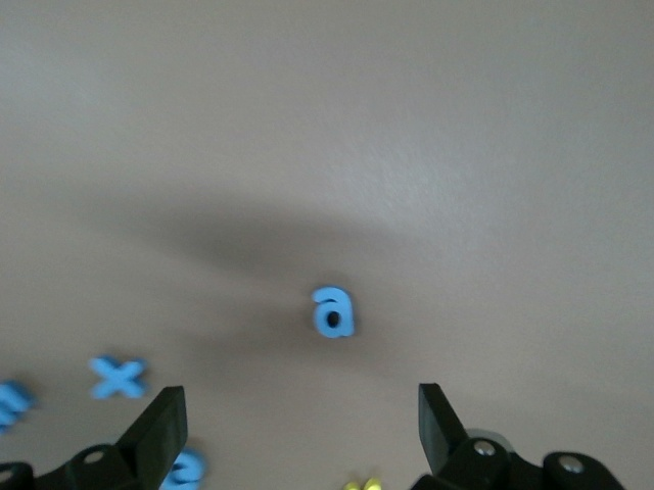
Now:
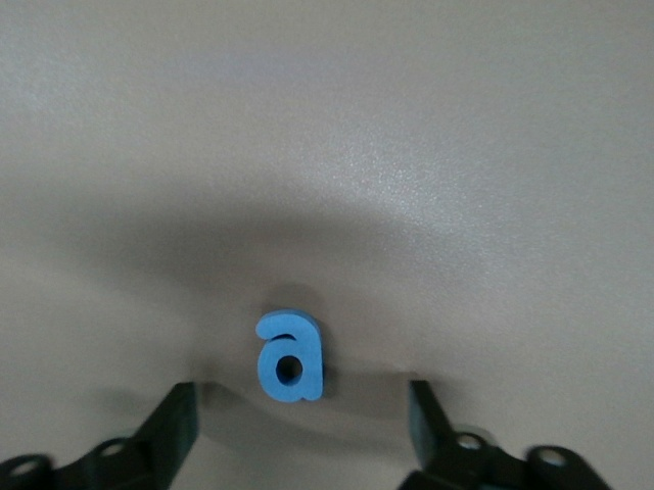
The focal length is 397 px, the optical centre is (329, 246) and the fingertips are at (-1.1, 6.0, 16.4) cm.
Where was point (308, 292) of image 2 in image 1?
[341, 274]
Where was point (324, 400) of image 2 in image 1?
[354, 336]
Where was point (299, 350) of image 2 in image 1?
[339, 308]
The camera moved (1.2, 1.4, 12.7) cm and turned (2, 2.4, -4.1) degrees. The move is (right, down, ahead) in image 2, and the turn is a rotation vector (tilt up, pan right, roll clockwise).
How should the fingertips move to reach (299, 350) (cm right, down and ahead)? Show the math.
Match in image 1: (339, 308)
Lens distortion: small
With the camera's turn undone = (339, 308) rotated by (-2, -2.4, 4.1) degrees = (317, 322)
Parallax in y = 322 − 350 = -28 px
Pixels from centre = 322 − 246 = 76 px
Depth = (focal length × move down − pixels from centre × move ahead) ÷ parallax = (397 × 1.4 − 76 × 12.7) ÷ (-28) = (555.8 − 965.2) ÷ (-28) = -409.4 ÷ (-28) = 14.6 cm
Right of the camera = (x − centre x) × depth ÷ focal length = (299 − 329) × 14.6 ÷ 397 = -1.1 cm
Down from the camera = (y − centre y) × depth ÷ focal length = (350 − 246) × 14.6 ÷ 397 = 3.8 cm
From the fingertips = (right, down, depth) − fingertips = (-1.1, 3.8, 14.6) − (-1.1, 6.0, 16.4) = (0.0, -2.2, -1.8) cm
Between the fingers? no
